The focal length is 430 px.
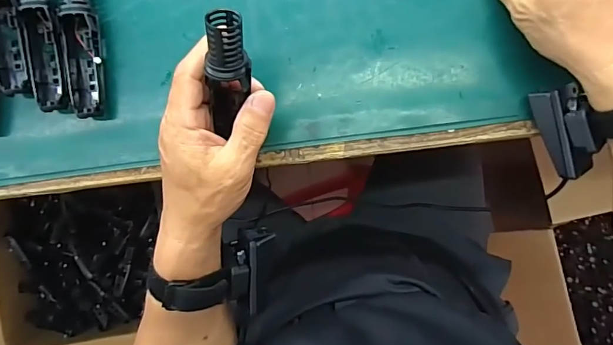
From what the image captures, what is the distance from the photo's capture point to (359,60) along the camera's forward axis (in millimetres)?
363

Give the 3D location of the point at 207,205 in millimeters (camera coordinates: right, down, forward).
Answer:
(-70, 23, 306)

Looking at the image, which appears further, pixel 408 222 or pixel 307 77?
pixel 408 222

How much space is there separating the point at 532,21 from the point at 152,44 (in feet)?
1.015

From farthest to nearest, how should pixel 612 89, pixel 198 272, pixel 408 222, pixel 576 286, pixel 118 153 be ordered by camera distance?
pixel 576 286 → pixel 408 222 → pixel 118 153 → pixel 198 272 → pixel 612 89

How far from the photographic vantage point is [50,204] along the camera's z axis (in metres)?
0.916

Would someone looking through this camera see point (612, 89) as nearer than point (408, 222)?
Yes

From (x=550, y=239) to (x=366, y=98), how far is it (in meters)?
0.621

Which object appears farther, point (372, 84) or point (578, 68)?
point (372, 84)

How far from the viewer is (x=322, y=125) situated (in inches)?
14.51

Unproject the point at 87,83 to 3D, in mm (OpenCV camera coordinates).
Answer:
(-192, -79, 373)

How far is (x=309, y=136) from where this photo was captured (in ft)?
1.209

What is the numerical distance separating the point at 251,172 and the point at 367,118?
0.379 feet

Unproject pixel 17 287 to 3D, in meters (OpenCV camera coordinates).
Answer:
(-0.618, 0.242, 0.938)

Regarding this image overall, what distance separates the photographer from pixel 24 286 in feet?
3.099

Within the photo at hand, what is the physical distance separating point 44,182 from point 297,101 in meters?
0.241

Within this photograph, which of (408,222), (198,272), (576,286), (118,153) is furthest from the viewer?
(576,286)

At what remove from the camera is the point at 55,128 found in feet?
1.282

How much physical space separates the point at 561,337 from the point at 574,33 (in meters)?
0.707

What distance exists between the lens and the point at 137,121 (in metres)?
0.387

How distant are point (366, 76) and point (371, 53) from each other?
0.020 meters

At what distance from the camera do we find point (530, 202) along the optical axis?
81.2cm

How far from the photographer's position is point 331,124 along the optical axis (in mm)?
367
